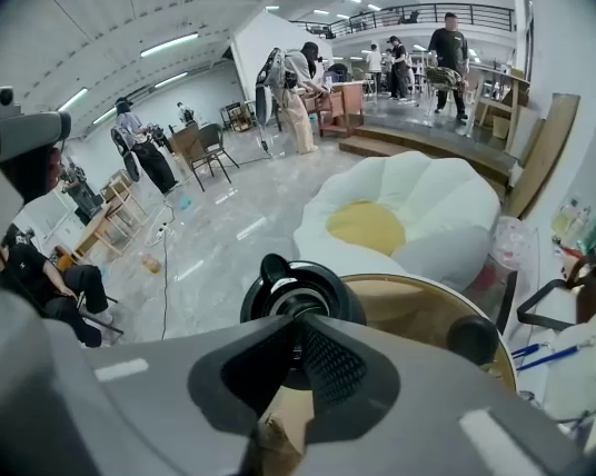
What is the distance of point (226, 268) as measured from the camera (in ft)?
3.389

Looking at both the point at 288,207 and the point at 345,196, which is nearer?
the point at 345,196

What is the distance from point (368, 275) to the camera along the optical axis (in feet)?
1.216

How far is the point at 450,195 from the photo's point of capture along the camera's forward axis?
51.4cm

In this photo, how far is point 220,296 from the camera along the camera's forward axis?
2.974ft

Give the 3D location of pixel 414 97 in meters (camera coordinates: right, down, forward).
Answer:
(2.806, -3.400, 2.825)

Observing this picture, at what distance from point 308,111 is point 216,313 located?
8.630 ft

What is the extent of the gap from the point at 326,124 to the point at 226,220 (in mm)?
2221

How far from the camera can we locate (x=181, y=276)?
1065 mm

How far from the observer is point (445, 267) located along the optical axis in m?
0.393

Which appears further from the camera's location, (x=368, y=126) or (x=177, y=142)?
(x=177, y=142)

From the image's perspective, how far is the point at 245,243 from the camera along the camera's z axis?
115.0 centimetres

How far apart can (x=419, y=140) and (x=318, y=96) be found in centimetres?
152.1

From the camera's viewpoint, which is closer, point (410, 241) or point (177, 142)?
point (410, 241)

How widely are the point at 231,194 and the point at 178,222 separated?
2.145ft

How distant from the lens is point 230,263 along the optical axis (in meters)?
1.059

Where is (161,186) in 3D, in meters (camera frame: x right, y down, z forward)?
(-2.227, -0.831, 2.255)
